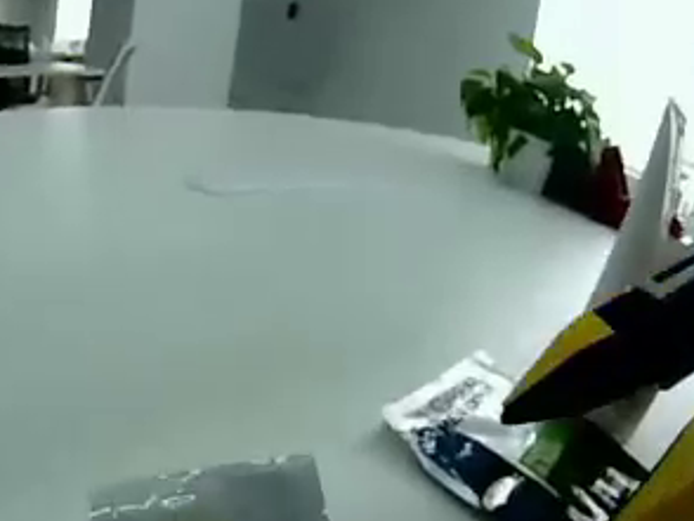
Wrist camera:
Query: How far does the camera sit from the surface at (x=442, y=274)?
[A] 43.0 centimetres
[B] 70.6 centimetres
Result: A
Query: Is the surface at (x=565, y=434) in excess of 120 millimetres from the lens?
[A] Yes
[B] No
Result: A
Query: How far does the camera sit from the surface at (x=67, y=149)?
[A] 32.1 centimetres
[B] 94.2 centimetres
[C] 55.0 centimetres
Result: C
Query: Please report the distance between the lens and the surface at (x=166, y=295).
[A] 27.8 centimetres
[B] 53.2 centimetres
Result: A
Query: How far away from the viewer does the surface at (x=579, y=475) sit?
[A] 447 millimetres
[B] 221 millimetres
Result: B
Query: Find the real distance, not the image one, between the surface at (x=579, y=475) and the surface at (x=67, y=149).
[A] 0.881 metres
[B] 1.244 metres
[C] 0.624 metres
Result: C
